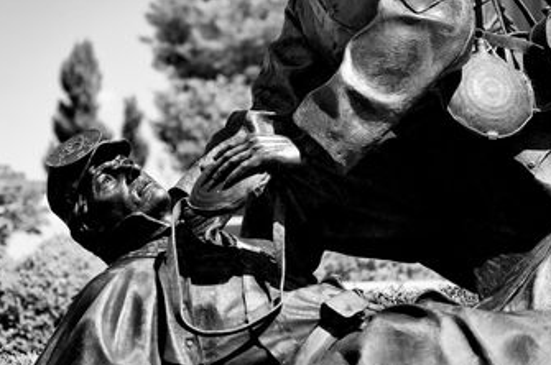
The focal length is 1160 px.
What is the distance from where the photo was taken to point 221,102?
22.3 meters

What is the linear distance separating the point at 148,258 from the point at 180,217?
0.18 metres

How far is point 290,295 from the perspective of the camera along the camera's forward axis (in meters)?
3.92

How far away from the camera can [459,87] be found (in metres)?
3.92

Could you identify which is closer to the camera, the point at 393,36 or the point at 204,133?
the point at 393,36

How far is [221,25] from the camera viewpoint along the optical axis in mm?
22798

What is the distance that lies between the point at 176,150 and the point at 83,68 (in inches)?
756

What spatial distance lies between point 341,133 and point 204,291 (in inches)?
26.7

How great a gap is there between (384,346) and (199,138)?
62.9ft

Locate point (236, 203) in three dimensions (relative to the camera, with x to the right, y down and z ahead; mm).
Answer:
(-126, 65, 3708)

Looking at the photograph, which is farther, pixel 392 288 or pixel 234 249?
pixel 392 288

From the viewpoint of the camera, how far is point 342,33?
4266mm

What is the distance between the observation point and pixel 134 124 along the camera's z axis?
131 ft

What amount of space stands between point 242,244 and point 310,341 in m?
0.45

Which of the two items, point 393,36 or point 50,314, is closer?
point 393,36

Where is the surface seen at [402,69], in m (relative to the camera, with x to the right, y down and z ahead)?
(0.41, -0.37, 3.77)

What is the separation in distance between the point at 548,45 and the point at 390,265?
9.87 m

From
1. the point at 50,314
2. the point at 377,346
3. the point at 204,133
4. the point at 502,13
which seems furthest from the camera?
the point at 204,133

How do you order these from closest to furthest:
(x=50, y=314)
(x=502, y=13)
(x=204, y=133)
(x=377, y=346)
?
(x=377, y=346) < (x=502, y=13) < (x=50, y=314) < (x=204, y=133)

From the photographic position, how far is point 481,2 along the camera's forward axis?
429 centimetres

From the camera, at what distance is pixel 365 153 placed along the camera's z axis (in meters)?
3.79

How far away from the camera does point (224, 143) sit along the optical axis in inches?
151

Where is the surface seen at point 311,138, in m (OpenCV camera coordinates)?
(0.12, -0.14, 3.80)
